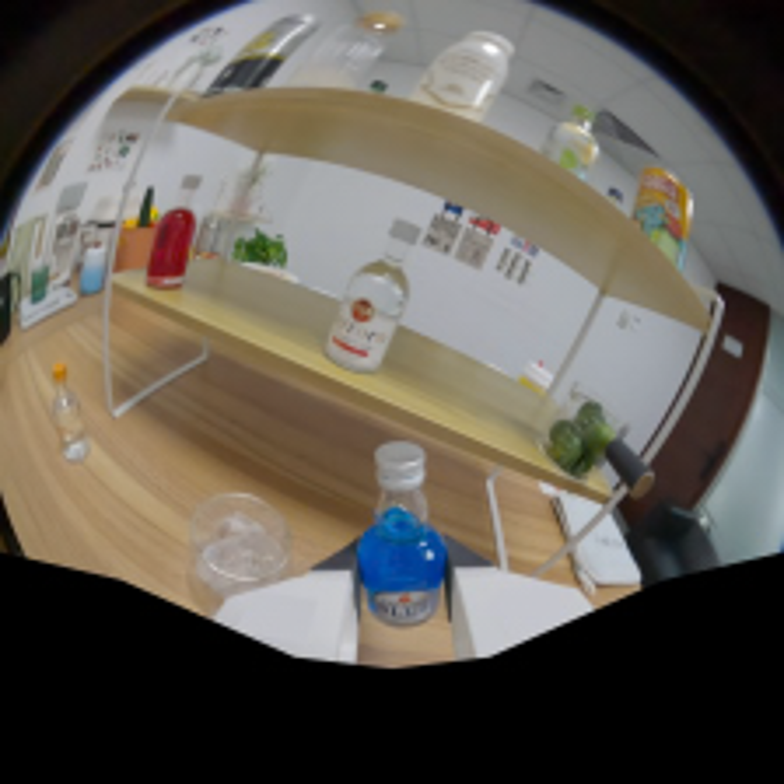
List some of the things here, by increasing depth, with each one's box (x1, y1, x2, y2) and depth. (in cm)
clear glass cup: [189, 494, 290, 598], 16.3 cm
red liquid bottle: [147, 175, 200, 287], 16.8 cm
clear glass bottle: [326, 220, 420, 371], 17.1 cm
clear glass jar: [539, 385, 626, 480], 18.4 cm
wooden two-tier shelf: [112, 88, 710, 500], 22.2 cm
white notebook: [553, 494, 640, 584], 33.6 cm
clear glass bottle: [192, 182, 224, 259], 53.7 cm
green potted plant: [231, 228, 287, 270], 120.0 cm

